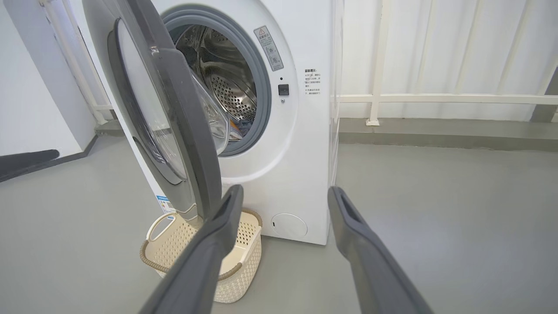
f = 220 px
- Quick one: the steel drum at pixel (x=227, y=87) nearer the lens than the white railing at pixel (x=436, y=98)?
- yes
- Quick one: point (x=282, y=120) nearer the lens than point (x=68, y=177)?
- yes
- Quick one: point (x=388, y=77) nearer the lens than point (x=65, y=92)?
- yes
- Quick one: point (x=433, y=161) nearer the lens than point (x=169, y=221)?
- no
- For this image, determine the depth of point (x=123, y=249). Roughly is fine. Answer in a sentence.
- Point (x=123, y=249) sits 65 cm from the camera.
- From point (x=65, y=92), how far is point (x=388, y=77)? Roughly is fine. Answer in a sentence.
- Between point (x=65, y=92) and point (x=388, y=77), the distance is 188 cm.
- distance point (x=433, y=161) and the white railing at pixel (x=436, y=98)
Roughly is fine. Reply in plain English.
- Straight-line distance, point (x=433, y=161) to the white railing at pixel (x=436, y=98): 33 cm.
